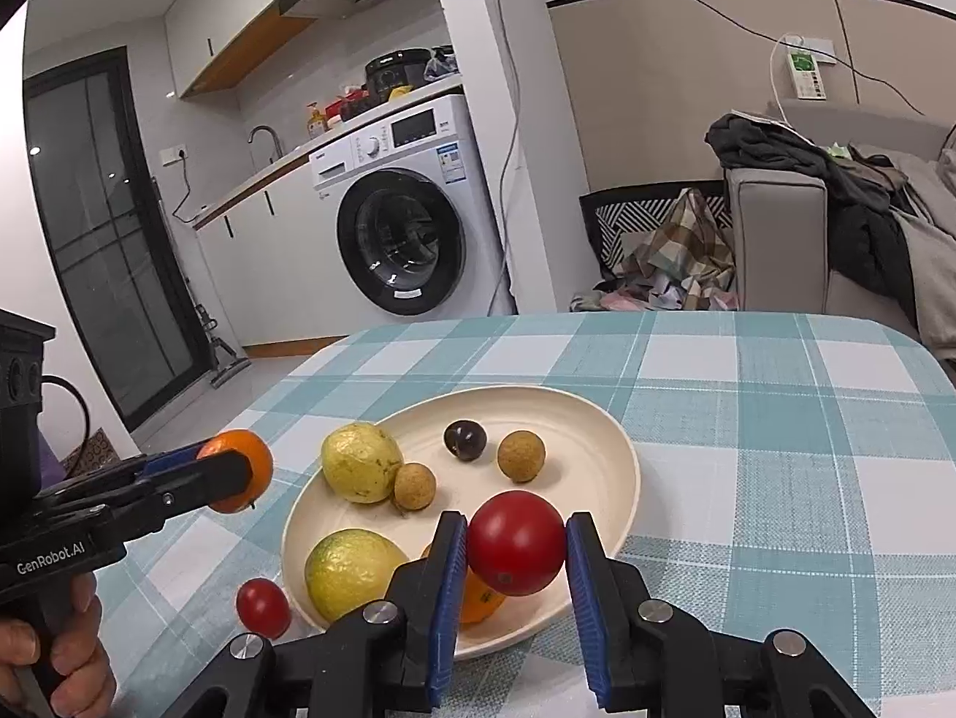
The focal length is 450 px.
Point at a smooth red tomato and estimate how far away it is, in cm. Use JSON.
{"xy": [516, 553], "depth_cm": 11.0}
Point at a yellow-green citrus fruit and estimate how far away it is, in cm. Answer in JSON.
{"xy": [361, 462], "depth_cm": 24.1}
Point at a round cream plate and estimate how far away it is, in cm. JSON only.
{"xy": [611, 440], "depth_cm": 24.0}
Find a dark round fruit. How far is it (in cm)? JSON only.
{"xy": [465, 440], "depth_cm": 27.2}
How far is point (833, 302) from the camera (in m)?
0.711
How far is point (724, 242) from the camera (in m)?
1.324
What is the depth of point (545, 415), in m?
0.287
